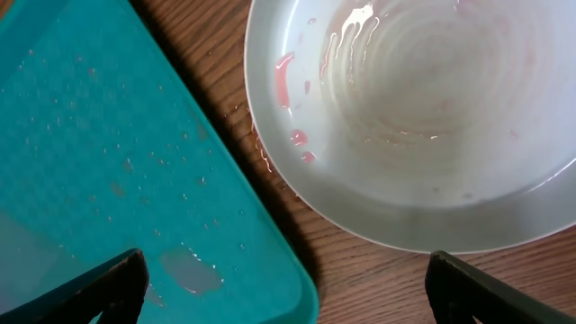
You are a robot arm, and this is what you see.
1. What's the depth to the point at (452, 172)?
157 millimeters
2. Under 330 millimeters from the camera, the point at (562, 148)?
yep
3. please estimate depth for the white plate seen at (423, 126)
156 millimeters
